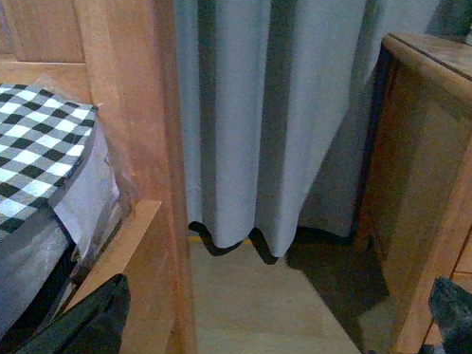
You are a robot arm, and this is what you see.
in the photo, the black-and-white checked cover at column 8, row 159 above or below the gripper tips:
above
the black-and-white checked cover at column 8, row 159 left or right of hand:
left
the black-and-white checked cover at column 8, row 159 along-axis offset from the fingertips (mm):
152
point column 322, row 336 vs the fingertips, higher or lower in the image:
lower
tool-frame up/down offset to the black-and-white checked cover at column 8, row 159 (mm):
24 down
